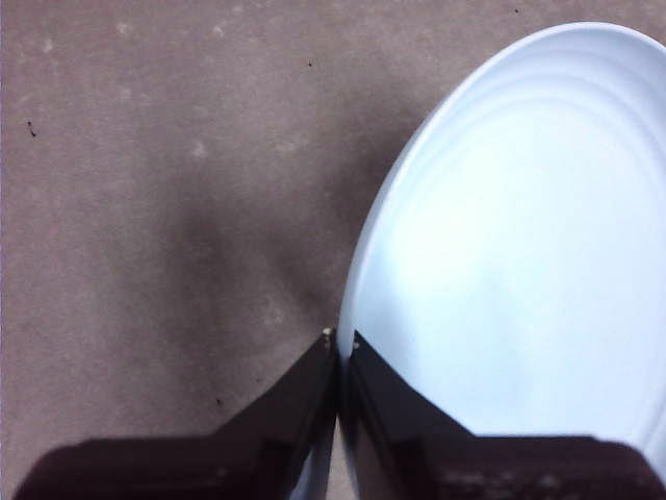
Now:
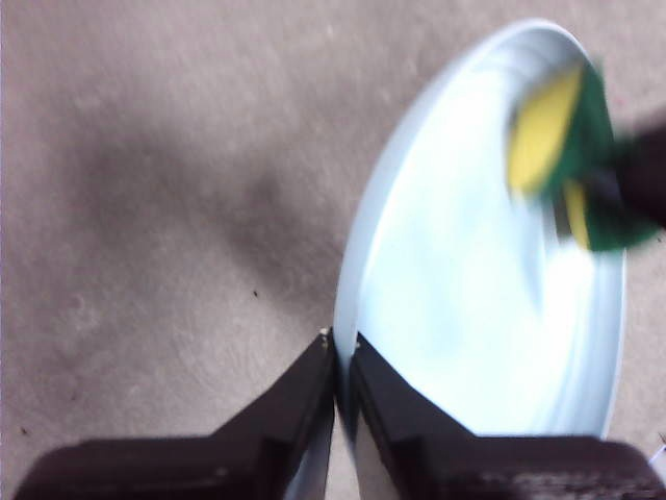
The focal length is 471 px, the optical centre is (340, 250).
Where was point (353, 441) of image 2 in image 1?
on the gripper
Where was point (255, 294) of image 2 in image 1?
hidden
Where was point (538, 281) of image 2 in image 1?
out of view
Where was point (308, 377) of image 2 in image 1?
on the gripper
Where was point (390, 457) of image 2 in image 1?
on the gripper
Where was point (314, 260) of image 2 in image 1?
hidden
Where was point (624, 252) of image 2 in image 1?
out of view
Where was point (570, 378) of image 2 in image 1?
out of view
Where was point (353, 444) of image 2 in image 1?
on the gripper
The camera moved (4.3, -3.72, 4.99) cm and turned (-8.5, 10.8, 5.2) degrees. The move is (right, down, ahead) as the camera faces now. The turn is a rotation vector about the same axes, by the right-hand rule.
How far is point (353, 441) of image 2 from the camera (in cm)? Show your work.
Same point in image 1: it moves with the camera, so can't triangulate
Depth ≈ 11.0 cm
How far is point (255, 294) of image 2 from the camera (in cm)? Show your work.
Same point in image 1: hidden, so can't triangulate
Depth ≈ 31.4 cm
